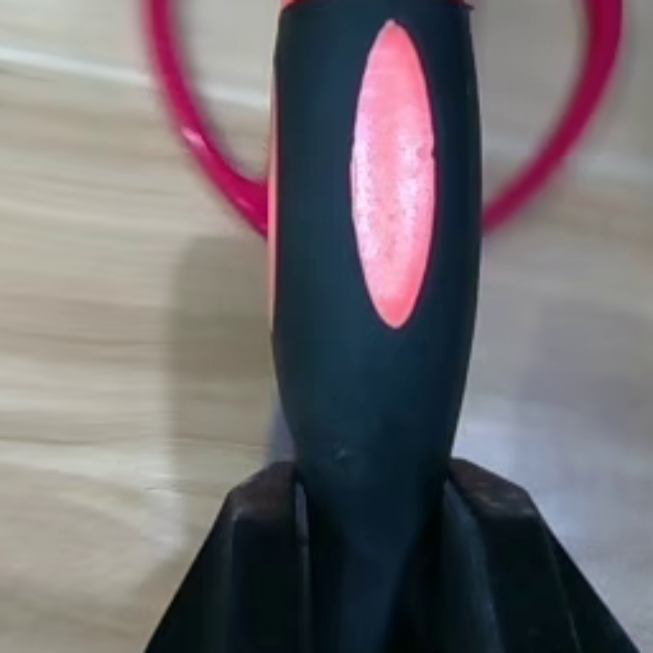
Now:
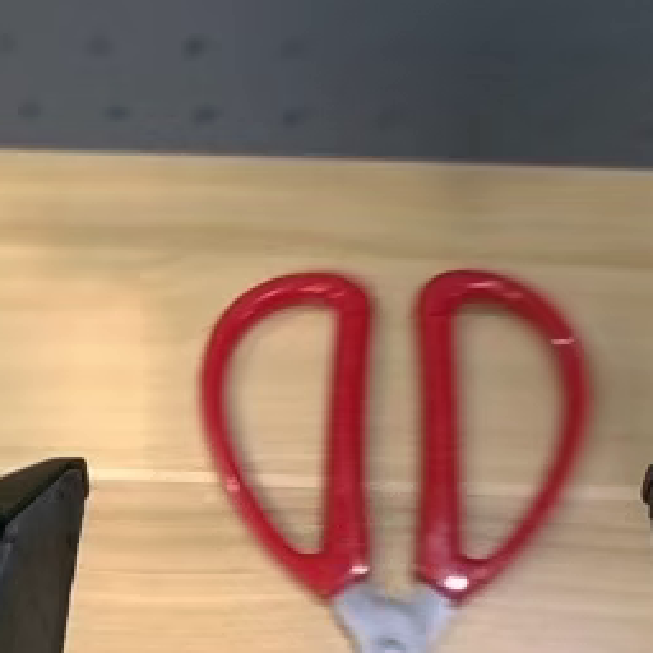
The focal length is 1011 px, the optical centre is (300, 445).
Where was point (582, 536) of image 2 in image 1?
[577, 214]
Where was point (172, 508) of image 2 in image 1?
[91, 108]
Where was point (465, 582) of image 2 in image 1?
hidden
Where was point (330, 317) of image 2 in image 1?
out of view
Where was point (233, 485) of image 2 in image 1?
[171, 95]
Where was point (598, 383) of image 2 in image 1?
[627, 38]
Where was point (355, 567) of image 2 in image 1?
hidden
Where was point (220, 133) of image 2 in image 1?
out of view
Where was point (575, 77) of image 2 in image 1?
out of view
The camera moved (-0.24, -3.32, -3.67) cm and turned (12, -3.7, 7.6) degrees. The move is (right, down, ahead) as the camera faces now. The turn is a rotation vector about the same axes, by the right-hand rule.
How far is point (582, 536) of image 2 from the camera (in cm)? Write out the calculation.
Match in image 1: (577, 214)
Lens distortion: small
Corrected for the turn = (577, 214) rotated by (-12, 3.7, -7.6) degrees = (620, 389)
Parallax in y = 389 - 536 = -147 px
Pixels from centre = 389 - 445 = -56 px
Depth = (focal length * move down - pixels from centre * move ahead) / parallax = (1011 * (-3.32) - (-56) * (-3.67)) / (-147) = (-3356.52 - 205.52) / (-147) = -3562.04 / (-147) = 24.2 cm
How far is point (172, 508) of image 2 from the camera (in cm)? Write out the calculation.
Match in image 1: (91, 108)
Lens distortion: small
Corrected for the turn = (91, 108) rotated by (-12, 3.7, -7.6) degrees = (139, 357)
Parallax in y = 357 - 508 = -151 px
Pixels from centre = 357 - 445 = -88 px
Depth = (focal length * move down - pixels from centre * move ahead) / parallax = (1011 * (-3.32) - (-88) * (-3.67)) / (-151) = (-3356.52 - 322.96) / (-151) = -3679.48 / (-151) = 24.4 cm
